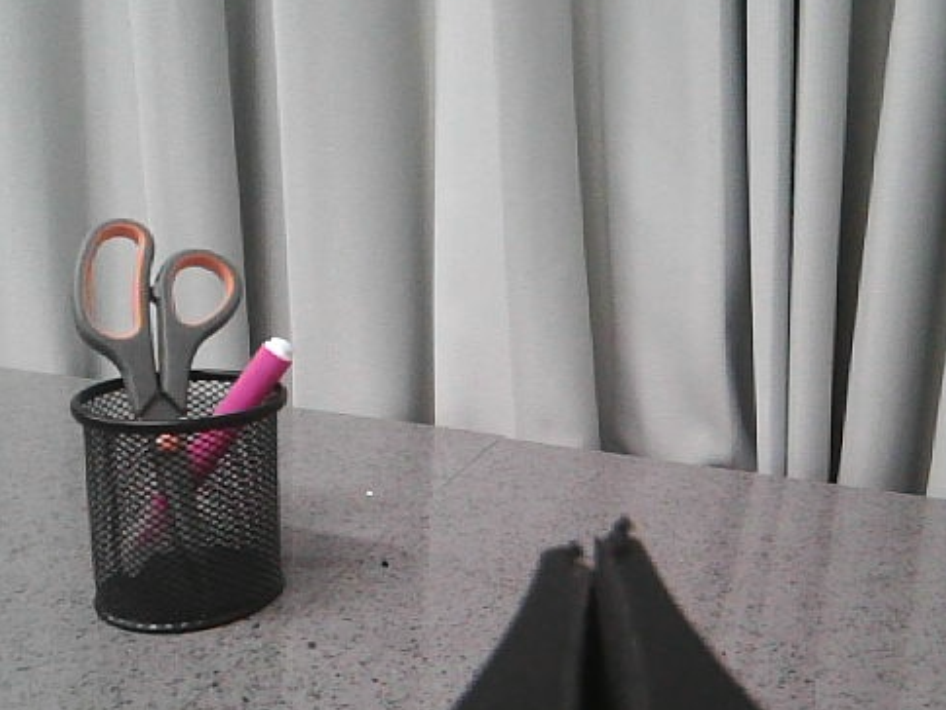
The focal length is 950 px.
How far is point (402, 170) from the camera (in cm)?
71.8
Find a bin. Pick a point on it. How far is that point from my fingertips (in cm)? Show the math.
Where the fingertips would meet: at (602, 613), depth ~ 11.7 cm
Bin: at (180, 502), depth ~ 42.0 cm
Forward = object depth - fingertip depth = 42.0 - 11.7 = 30.3 cm
Right of the fingertips ~ -18.3 cm
Down from the fingertips ~ 3.3 cm
Straight-line distance = sqrt(forward**2 + right**2 + down**2) = sqrt(30.3**2 + (-18.3)**2 + 3.3**2) = 35.6 cm
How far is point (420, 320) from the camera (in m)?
0.745
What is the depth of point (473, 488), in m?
0.607
